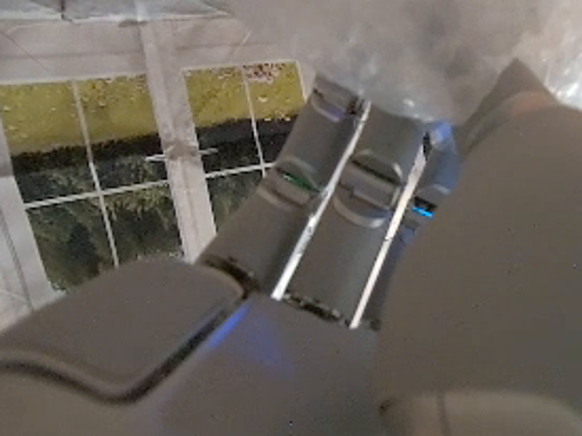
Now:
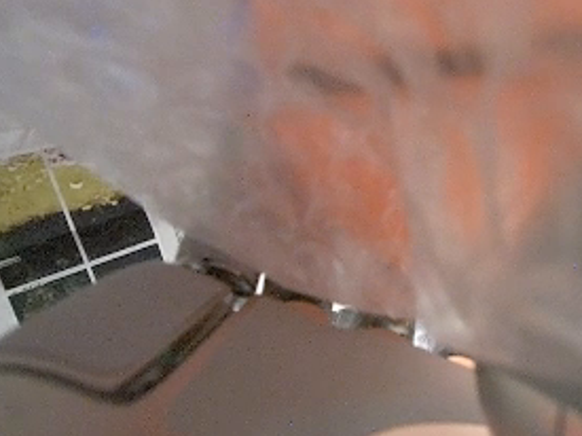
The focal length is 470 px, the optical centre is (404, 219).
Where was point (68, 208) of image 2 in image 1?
[255, 117]
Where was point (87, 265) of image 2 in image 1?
[262, 166]
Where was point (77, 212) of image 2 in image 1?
[260, 122]
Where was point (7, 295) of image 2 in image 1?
[205, 177]
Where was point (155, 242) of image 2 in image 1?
hidden
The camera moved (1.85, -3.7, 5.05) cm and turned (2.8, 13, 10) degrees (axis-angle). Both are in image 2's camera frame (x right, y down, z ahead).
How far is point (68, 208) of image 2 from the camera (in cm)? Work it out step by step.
Same point in image 1: (255, 117)
Lens distortion: small, but non-square pixels can throw off triangulation
Depth ≈ 52.4 cm
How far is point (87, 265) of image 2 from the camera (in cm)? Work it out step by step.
Same point in image 1: (262, 166)
Lens distortion: small
Without the rotation = (262, 166) rotated by (-2.8, -13, -10) degrees = (130, 223)
Disparity in x = 130 - 87 = 43 px
Pixels from centre = 130 - 404 = -274 px
Depth = (focal length · move right - pixels from centre · move ahead) / disparity = (470 · 1.85 - (-274) · 5.05) / 43 = (869.5 - (-1383.7)) / 43 = 2253.2 / 43 = 52.4 cm
